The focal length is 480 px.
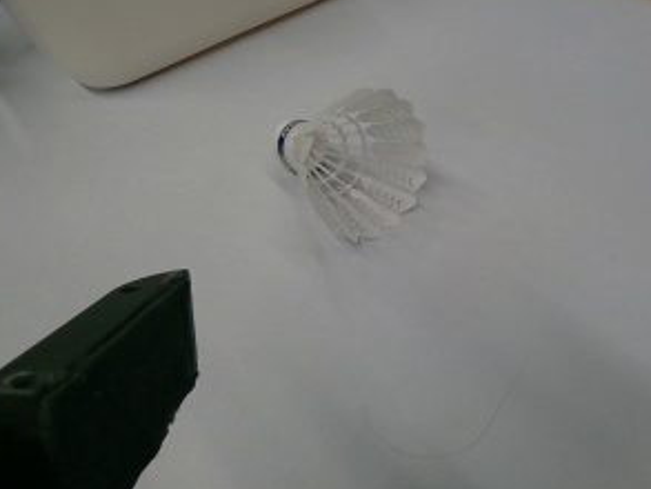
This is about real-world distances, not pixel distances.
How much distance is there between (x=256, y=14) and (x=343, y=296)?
0.269 m

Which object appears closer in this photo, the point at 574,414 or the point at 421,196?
the point at 574,414

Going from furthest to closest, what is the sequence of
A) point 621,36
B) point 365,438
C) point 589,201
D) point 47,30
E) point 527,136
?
point 47,30 → point 621,36 → point 527,136 → point 589,201 → point 365,438

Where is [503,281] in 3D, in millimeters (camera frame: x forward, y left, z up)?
(183, -70, -14)

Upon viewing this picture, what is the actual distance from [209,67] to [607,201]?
11.09 inches

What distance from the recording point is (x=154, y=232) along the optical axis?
245 millimetres

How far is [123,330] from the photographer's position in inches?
2.90

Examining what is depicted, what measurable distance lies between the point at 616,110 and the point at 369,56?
163mm

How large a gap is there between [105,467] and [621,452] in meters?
0.138

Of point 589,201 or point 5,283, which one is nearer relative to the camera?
point 589,201

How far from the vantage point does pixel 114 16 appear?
321mm

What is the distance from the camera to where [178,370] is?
3.42 inches

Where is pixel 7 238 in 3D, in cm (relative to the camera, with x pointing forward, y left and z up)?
(26.4, 16.0, 0.3)

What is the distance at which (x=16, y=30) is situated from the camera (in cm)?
46.9

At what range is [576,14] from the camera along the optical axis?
32.5cm

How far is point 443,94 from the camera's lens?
0.929 ft

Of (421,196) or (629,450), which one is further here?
(421,196)

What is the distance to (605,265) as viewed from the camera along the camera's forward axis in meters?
0.177

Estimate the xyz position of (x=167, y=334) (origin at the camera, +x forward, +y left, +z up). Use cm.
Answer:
(8.4, 2.6, -1.5)

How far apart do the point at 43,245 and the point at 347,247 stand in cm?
15.4

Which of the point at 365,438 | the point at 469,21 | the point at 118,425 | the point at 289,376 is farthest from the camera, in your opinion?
the point at 469,21

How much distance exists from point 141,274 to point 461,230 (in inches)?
5.67

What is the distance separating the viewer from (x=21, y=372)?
0.063 meters
